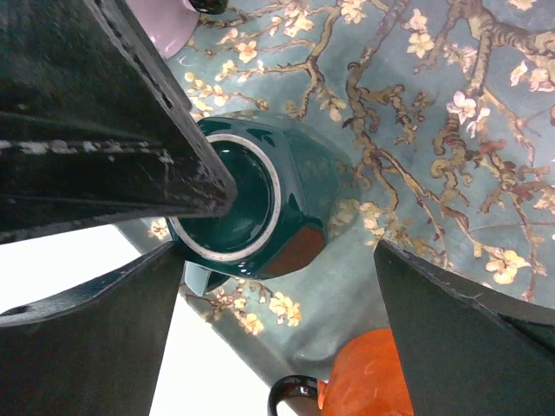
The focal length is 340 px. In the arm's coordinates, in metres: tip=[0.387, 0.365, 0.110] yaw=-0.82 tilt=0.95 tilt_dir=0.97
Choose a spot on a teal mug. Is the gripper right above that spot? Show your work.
Teal mug: at (290, 173)
Going straight down, the gripper lands at: (278, 248)
Gap right in the image ≈ 0.013 m
Gap up in the image ≈ 0.029 m
Image right, in the arm's axes = (cos(yaw), sin(yaw)) = (cos(-0.82), sin(-0.82)) = (0.682, -0.731)
Image up, in the arm's axes = (-sin(yaw), cos(yaw)) = (0.731, 0.682)
Move = gap right × image right + gap up × image up = 0.013 × (0.682, -0.731) + 0.029 × (0.731, 0.682) = (0.030, 0.010) m
New position = tip + move = (0.387, 0.365) + (0.030, 0.010) = (0.417, 0.375) m
Distance to move = √(0.030² + 0.010²) = 0.032 m
Lined up (within 0.02 m)? 0.032 ≥ 0.02, so no
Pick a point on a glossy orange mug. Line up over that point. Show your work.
Glossy orange mug: at (367, 386)
Going straight down, the gripper lands at: (278, 248)
Gap right in the image ≈ 0.036 m
Gap up in the image ≈ -0.068 m
Image right, in the arm's axes = (cos(yaw), sin(yaw)) = (cos(-0.82), sin(-0.82)) = (0.682, -0.731)
Image up, in the arm's axes = (-sin(yaw), cos(yaw)) = (0.731, 0.682)
Move = gap right × image right + gap up × image up = 0.036 × (0.682, -0.731) + (-0.068) × (0.731, 0.682) = (-0.025, -0.073) m
New position = tip + move = (0.387, 0.365) + (-0.025, -0.073) = (0.362, 0.292) m
Distance to move = √((-0.025)² + (-0.073)²) = 0.077 m
Lined up to begin with (within 0.02 m)? 0.077 ≥ 0.02, so no
